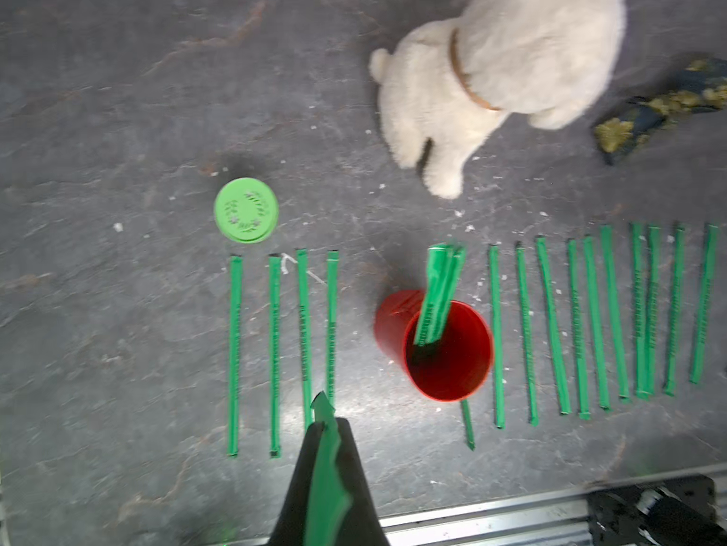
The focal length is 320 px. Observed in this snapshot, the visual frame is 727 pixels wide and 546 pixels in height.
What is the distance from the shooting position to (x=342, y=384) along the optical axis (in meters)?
0.415

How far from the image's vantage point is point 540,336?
0.477 meters

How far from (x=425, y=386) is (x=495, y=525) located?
0.273 metres

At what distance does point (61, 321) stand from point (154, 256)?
12.7 cm

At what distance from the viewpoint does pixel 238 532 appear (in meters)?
0.390

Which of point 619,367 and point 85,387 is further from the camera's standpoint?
point 619,367

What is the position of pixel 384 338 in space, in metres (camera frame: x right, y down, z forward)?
(0.022, 0.071, 0.377)

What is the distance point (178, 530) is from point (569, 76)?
1.942 feet

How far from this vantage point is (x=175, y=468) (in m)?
0.371

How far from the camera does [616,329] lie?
0.502 meters

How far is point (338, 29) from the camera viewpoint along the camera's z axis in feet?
1.313

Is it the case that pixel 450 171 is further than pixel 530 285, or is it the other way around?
pixel 530 285

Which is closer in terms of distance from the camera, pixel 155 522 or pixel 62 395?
pixel 62 395

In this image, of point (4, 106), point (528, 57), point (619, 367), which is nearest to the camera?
point (528, 57)

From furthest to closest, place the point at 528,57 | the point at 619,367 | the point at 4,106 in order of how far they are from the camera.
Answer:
the point at 619,367, the point at 4,106, the point at 528,57

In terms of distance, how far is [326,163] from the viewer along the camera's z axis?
1.317 ft

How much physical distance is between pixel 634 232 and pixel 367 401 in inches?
17.56

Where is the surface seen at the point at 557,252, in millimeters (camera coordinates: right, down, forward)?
(269, -27, 480)

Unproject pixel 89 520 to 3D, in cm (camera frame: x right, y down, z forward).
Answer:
(-32.7, 27.6, 35.0)

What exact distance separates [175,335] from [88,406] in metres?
0.126

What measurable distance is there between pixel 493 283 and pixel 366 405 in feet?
0.756

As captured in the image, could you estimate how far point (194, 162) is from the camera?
36.5cm

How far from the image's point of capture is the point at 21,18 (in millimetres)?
317
